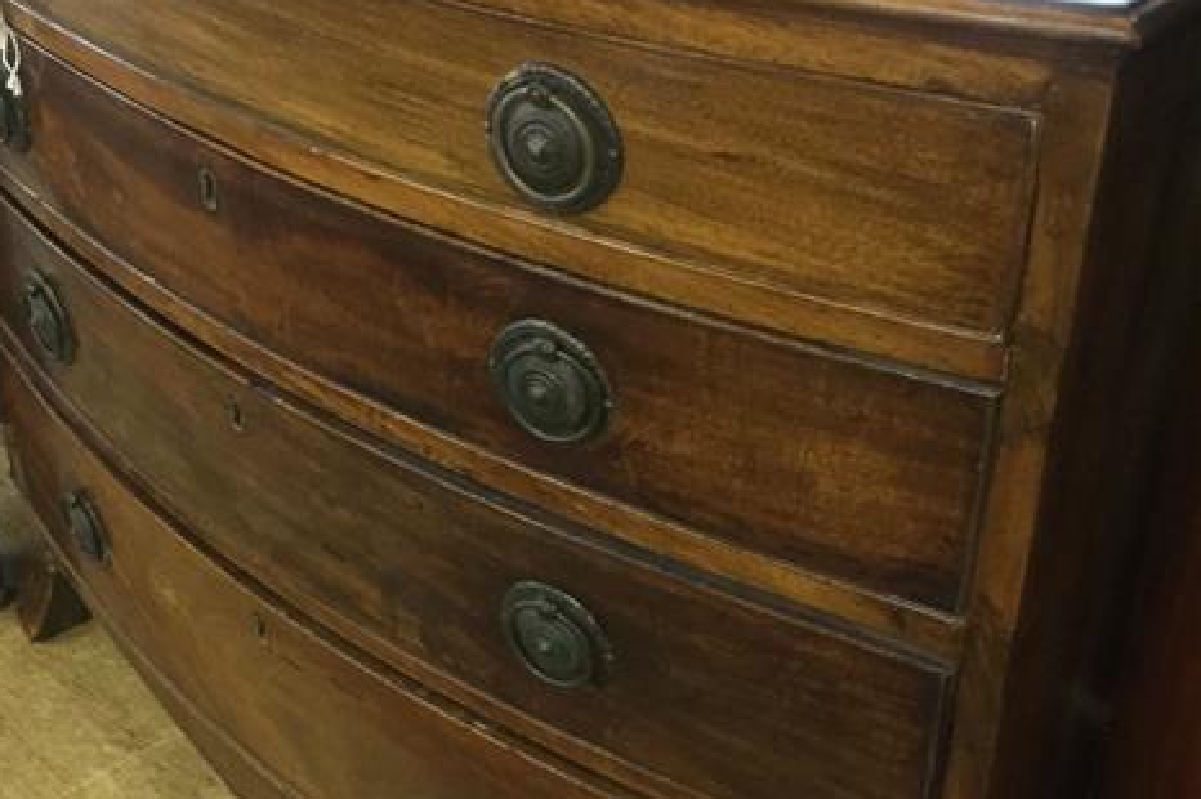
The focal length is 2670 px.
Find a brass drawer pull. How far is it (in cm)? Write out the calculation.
Pixel: (552, 140)
Edge pixels: (511, 73), (599, 202)
Size in the image = sqrt((599 - 511)^2 + (202 - 73)^2) = 156 px
Real size: about 6.9 cm
Depth = focal length * real size / size in the image = 2670 * 6.9 / 156 = 118.1 cm
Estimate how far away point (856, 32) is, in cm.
107.3
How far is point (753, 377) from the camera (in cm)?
119.2
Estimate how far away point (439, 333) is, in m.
1.300
